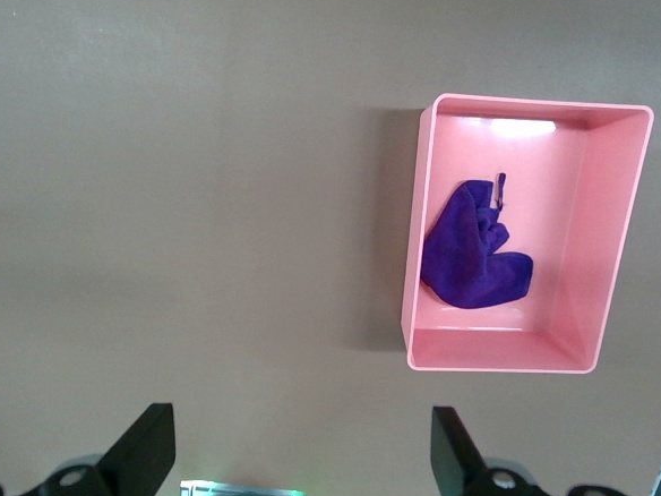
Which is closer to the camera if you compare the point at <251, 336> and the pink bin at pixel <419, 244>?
the pink bin at pixel <419, 244>
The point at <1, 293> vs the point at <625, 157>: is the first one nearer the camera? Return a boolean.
false
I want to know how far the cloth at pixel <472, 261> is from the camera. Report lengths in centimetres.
56.3 cm
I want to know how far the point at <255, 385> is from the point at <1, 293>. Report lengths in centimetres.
36.9 cm
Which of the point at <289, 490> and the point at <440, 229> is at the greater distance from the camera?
the point at <289, 490>
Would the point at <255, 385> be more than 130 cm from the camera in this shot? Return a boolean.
false
